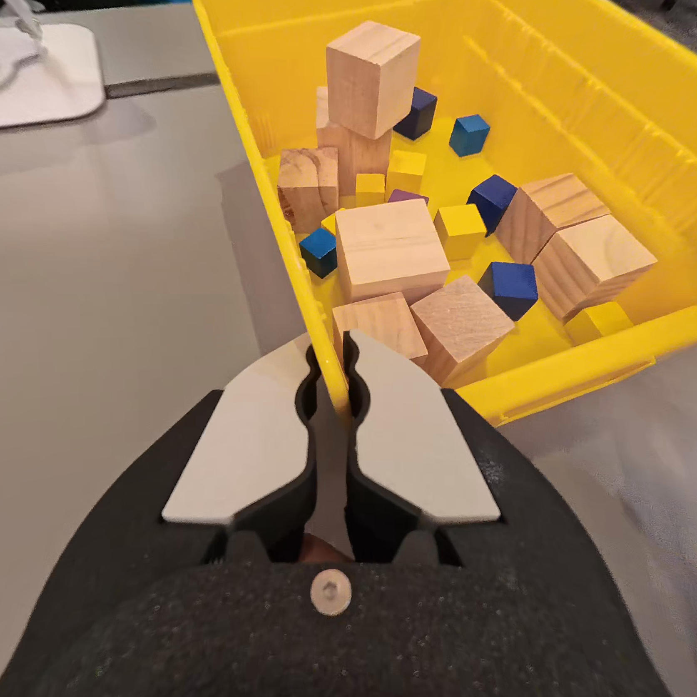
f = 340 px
Prompt: I want to know how far point (577, 197) is from the camera. No need to be exact. Write numbers in words.
Response: twenty-one centimetres

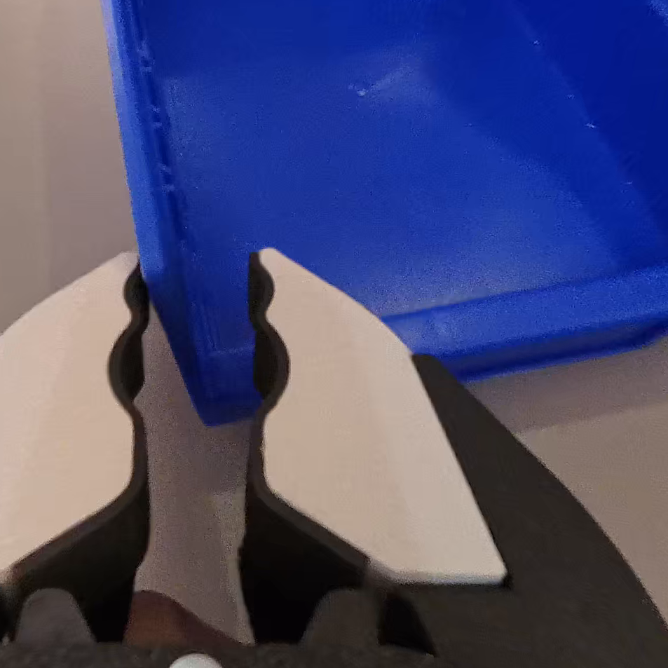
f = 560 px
Prompt: I want to know how far point (1, 429) is from the camera. No need to be exact. Write numbers in words.
Response: seven centimetres

